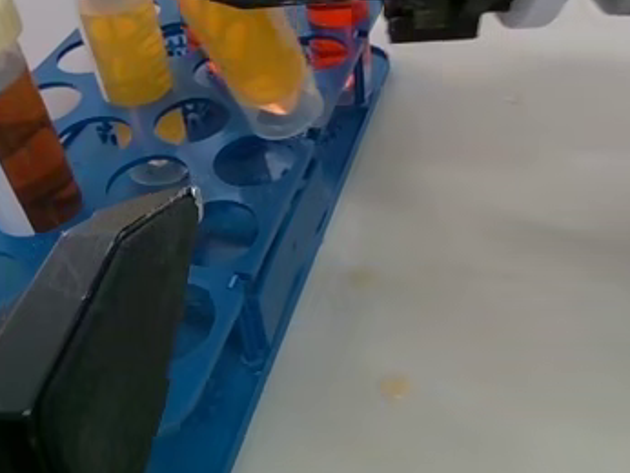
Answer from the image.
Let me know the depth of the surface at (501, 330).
10 in

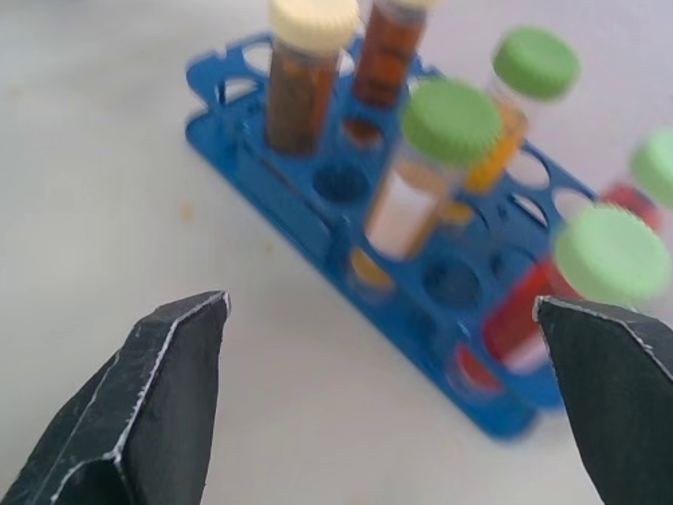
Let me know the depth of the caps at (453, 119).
7 in

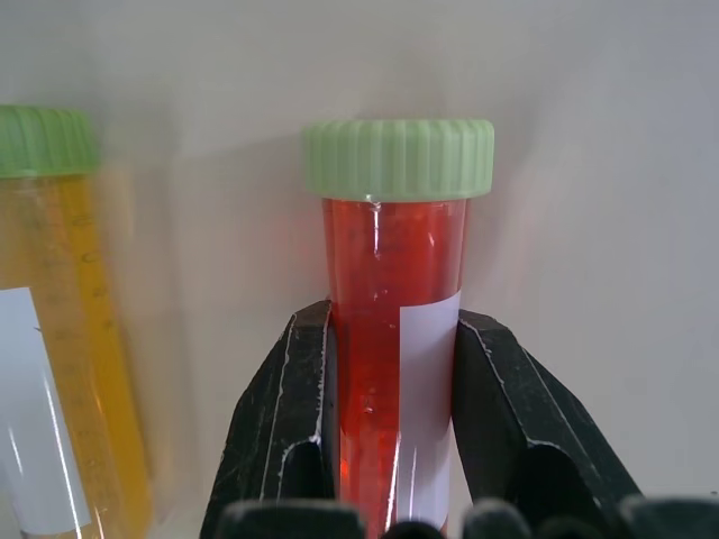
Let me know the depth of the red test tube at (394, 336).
3 in

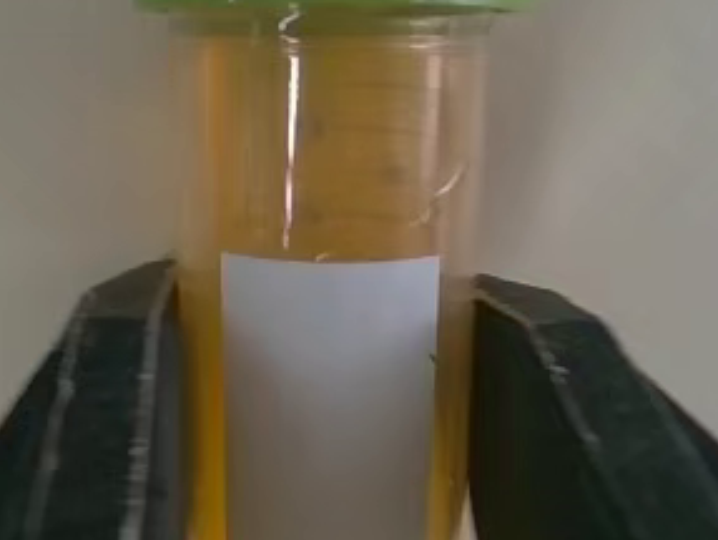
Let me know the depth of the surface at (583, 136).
5 in

